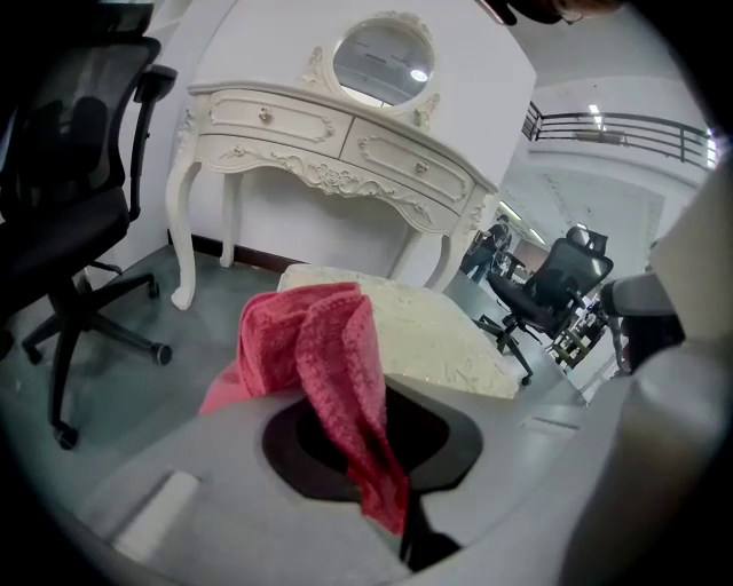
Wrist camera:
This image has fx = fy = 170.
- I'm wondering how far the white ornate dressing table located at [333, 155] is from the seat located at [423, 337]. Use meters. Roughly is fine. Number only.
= 0.46
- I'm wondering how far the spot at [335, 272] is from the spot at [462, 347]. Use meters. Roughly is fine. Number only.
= 0.22
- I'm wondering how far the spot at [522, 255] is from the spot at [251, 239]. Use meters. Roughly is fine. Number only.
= 7.56
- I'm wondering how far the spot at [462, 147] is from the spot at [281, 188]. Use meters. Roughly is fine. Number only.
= 0.99
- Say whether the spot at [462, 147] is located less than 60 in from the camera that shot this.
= Yes
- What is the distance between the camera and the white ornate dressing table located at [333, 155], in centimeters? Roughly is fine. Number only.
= 37
